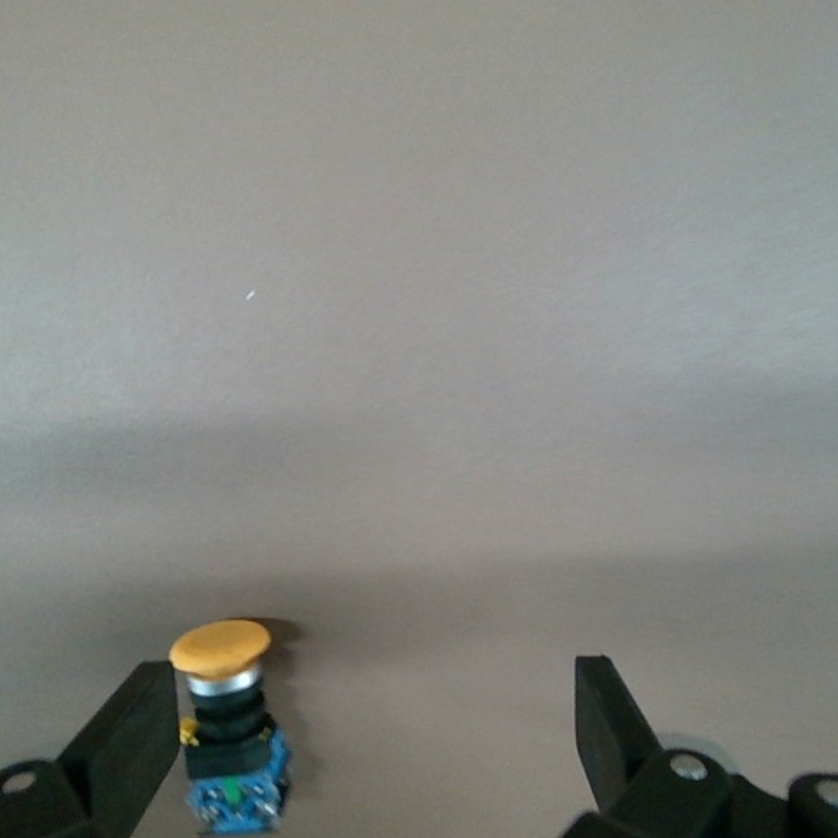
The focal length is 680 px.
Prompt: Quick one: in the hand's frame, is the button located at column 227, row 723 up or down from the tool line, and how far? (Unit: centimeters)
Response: The gripper should go 7.0 cm down.

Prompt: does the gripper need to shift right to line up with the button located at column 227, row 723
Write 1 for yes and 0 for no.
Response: 0

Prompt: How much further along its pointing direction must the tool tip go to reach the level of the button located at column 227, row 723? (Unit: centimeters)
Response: Estimated 9.4 cm.

